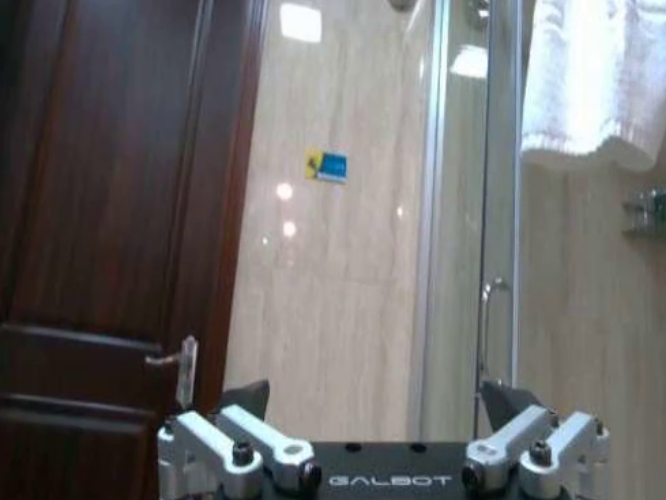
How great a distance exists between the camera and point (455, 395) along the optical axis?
3.212 ft

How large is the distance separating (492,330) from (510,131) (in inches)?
12.25

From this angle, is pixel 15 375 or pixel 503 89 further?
pixel 15 375

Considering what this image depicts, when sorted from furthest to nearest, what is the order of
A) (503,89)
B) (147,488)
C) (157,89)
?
1. (157,89)
2. (147,488)
3. (503,89)

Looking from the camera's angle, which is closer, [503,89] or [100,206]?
[503,89]

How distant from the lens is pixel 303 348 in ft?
3.955

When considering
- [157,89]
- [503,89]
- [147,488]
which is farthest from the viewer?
[157,89]

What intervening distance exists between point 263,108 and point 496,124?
2.177 feet

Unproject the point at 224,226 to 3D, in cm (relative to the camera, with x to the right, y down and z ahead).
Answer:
(-29.7, -4.8, 121.5)

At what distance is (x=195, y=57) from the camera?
1395mm

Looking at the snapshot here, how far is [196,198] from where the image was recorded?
133.2cm

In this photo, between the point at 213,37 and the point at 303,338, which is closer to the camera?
the point at 303,338

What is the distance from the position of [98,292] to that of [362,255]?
0.747 metres

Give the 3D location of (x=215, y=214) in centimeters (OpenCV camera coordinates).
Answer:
(-34.8, -8.0, 132.7)

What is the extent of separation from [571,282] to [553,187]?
0.230 meters

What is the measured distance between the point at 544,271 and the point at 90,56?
4.823 ft

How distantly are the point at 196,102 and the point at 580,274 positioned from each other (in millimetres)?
1263

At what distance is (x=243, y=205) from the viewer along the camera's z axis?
4.045ft

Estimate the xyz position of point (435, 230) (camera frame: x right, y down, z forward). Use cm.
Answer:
(29.0, -4.2, 125.2)

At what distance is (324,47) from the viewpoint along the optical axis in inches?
52.52

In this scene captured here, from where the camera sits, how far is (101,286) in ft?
4.164

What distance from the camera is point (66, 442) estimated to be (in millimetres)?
1196

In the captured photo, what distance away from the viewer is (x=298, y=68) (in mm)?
1316
